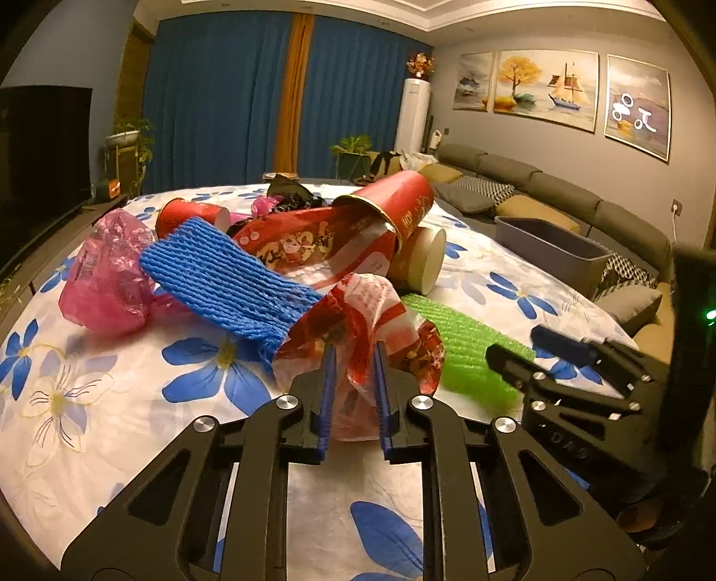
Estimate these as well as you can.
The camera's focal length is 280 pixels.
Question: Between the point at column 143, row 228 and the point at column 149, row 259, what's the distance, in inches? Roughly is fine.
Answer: About 2 in, straight-line.

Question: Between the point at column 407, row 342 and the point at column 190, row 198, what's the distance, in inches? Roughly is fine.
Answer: About 23 in, straight-line.

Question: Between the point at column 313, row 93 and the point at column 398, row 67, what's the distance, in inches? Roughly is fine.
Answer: About 48 in, straight-line.

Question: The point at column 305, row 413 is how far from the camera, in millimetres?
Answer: Somewhere near 76 mm.

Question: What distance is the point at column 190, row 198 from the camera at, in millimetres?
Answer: Estimated at 502 mm.

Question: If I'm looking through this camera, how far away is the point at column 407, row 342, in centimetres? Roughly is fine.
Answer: Maybe 13 cm.

